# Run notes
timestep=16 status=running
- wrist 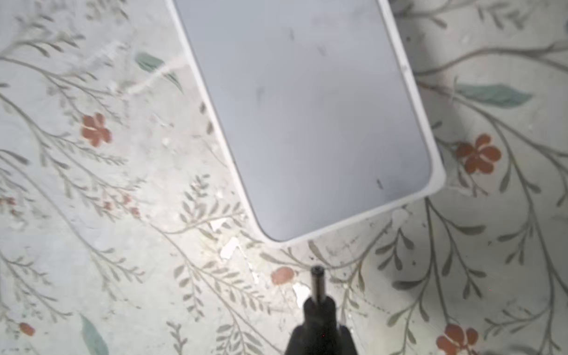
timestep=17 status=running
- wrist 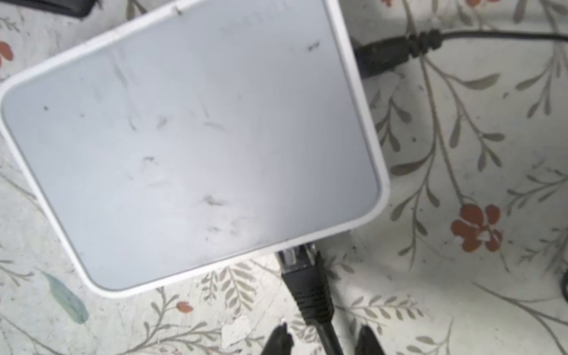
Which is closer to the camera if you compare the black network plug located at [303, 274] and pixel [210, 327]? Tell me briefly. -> The black network plug located at [303, 274] is in front.
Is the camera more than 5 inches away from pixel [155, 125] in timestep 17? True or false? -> False
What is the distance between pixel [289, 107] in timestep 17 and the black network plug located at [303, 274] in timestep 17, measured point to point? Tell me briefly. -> The distance is about 2 inches.
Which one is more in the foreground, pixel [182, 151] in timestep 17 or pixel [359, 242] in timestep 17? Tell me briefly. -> I'd say pixel [182, 151] in timestep 17.
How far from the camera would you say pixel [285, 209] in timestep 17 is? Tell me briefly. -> Pixel [285, 209] in timestep 17 sits about 4 inches away.
